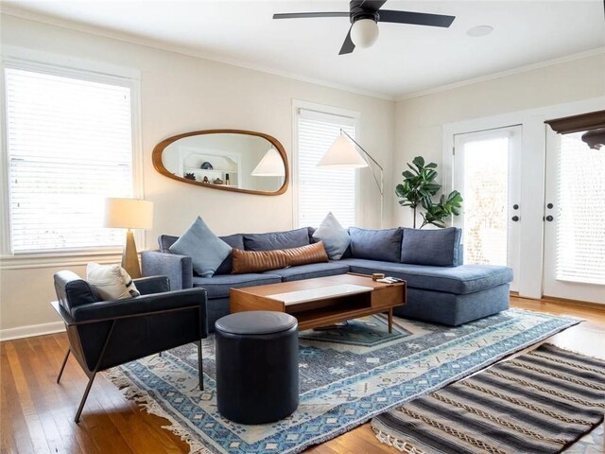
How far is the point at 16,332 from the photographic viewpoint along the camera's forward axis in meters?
3.47

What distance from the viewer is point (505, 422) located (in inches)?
77.4

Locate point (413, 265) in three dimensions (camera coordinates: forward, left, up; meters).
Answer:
(4.29, -1.16, -0.40)

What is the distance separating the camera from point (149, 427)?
196cm

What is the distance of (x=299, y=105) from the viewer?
530 cm

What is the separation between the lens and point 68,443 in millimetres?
1846

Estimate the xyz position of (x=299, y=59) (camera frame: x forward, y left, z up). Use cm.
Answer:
(464, 4, 190)

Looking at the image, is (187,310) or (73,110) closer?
(187,310)

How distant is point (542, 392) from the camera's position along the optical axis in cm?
229

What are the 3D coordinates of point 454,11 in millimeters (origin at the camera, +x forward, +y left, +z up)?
(3523, -1303, 1847)

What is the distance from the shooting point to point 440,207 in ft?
18.2

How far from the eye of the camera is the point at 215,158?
460 cm

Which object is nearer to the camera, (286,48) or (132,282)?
(132,282)

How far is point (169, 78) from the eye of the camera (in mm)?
4258

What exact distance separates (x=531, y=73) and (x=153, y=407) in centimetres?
527

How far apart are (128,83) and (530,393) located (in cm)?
414

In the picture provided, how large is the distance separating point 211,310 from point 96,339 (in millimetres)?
1349

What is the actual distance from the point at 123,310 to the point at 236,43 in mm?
3110

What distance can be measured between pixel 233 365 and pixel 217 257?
201 cm

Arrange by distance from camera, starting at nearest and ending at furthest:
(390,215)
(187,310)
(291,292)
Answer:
1. (187,310)
2. (291,292)
3. (390,215)

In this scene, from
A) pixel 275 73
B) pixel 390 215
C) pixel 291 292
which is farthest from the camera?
pixel 390 215

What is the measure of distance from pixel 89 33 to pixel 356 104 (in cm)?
350

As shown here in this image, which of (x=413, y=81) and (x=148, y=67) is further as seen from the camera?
(x=413, y=81)
